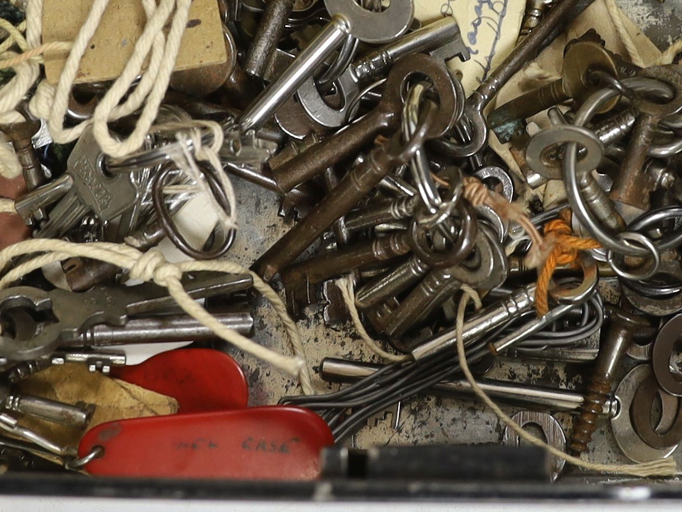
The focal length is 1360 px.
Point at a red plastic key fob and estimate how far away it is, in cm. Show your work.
Pixel: (213, 446)
Opposite edges: (80, 449), (332, 443)
Span in the image = √((332 - 80)² + (449 - 443)²) = 252 px
Real span ≈ 5.0 cm
Depth = focal length · real span / span in the image = 1360 · 5.0 / 252 = 27.0 cm
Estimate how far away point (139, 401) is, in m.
0.285
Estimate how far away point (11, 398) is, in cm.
27.8
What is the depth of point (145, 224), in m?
0.290
